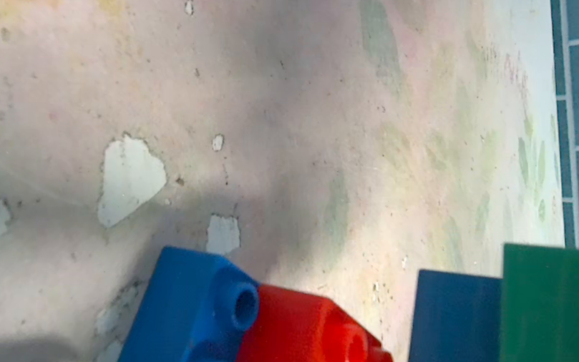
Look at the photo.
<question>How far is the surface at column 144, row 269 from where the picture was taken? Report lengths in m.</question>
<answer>0.109</answer>
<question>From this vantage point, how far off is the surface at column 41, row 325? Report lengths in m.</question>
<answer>0.089</answer>
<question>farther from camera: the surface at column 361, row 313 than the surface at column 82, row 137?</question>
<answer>Yes</answer>
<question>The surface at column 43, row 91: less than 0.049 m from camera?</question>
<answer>No</answer>
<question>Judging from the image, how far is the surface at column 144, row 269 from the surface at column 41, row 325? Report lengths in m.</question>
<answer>0.025</answer>
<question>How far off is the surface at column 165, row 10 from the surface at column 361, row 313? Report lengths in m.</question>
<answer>0.135</answer>
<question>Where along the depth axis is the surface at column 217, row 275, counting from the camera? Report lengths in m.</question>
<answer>0.106</answer>
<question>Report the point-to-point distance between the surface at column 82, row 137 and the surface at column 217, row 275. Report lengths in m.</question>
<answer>0.040</answer>
